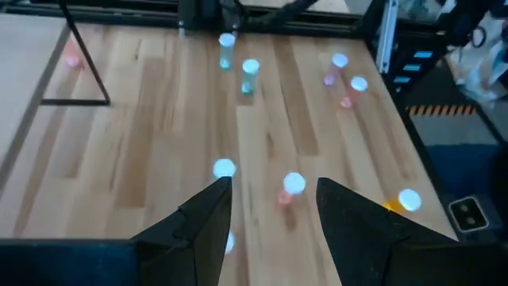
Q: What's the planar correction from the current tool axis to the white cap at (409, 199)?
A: right 19.0 cm / down 12.4 cm
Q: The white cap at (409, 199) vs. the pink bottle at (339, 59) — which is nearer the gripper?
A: the white cap
